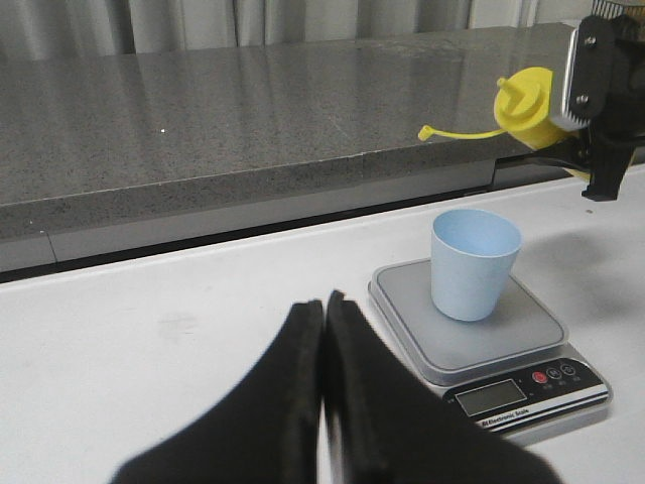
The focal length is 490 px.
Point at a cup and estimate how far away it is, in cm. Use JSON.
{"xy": [476, 242], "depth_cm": 46.2}
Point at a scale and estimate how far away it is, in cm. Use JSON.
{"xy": [507, 368], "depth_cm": 42.3}
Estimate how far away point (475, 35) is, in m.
1.20
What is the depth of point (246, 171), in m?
0.58
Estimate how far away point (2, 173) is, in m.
0.57
